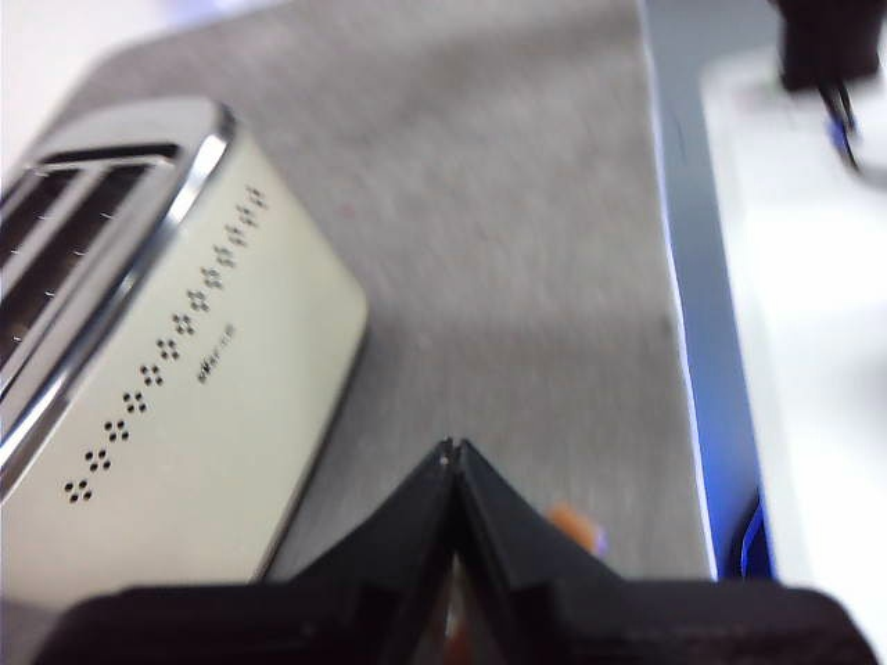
Operator: How far must the arm move sideways so the gripper is aligned with the toaster?
Robot: 5 inches left
Operator: Along the approach vector, what's the offset from the TCP to the toaster?
Robot: 6 inches
